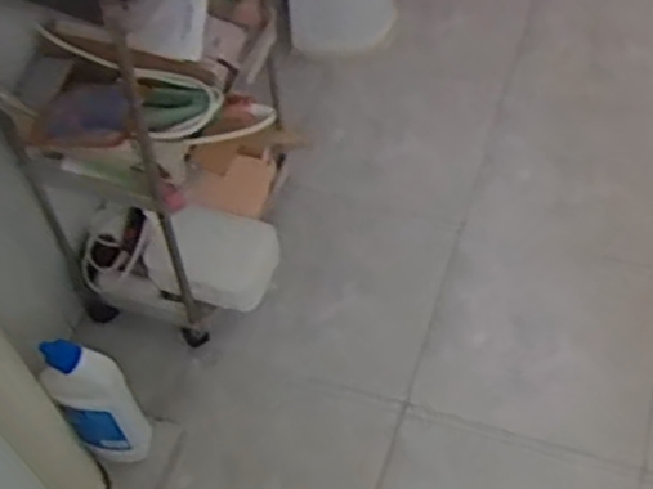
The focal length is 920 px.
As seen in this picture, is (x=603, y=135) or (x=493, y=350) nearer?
(x=493, y=350)

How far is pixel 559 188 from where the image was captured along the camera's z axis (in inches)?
49.58

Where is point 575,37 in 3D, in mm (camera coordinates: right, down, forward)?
(378, -314, 1386)

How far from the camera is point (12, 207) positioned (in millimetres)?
993

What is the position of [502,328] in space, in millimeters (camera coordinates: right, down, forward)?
(226, 108, 1169)

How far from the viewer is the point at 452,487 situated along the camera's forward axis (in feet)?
3.415

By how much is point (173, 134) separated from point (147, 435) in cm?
35.9

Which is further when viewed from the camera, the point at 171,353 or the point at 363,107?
the point at 363,107

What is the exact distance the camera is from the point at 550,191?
125.9 centimetres

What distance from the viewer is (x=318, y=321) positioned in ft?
3.888

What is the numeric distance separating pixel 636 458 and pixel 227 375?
49.7cm

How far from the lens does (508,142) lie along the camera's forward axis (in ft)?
4.255

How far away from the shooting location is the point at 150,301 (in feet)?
3.704

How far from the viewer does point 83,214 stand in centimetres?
106.1

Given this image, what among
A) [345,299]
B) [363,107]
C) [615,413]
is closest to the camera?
[615,413]

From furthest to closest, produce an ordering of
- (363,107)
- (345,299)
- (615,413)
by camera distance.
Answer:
(363,107)
(345,299)
(615,413)

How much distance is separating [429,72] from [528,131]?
0.180m

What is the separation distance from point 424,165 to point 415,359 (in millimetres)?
297

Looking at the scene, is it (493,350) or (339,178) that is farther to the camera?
(339,178)

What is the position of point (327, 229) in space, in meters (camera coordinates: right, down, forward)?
(0.002, -0.020, 1.251)

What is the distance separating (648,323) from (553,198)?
0.707 ft

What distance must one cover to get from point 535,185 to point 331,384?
0.395 metres

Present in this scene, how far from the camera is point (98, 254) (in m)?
1.142
